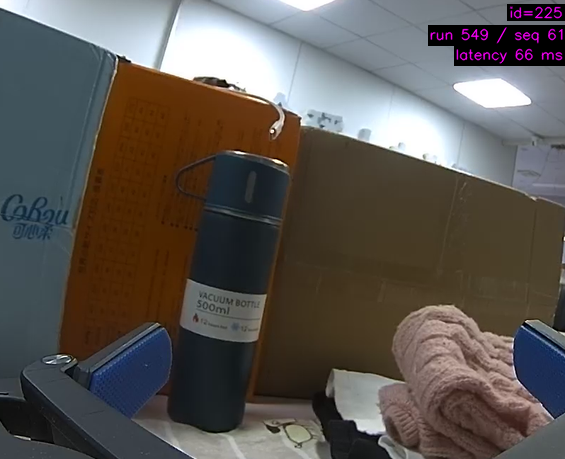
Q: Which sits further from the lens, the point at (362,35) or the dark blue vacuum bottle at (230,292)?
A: point at (362,35)
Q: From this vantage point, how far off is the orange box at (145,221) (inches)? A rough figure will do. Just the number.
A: 17
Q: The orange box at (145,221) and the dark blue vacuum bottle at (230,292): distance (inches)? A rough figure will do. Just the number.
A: 4
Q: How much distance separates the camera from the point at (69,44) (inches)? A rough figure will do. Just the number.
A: 14
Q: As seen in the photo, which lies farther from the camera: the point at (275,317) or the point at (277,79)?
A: point at (277,79)
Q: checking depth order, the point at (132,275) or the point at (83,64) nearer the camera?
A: point at (83,64)
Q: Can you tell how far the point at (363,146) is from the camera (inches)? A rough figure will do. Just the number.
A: 21
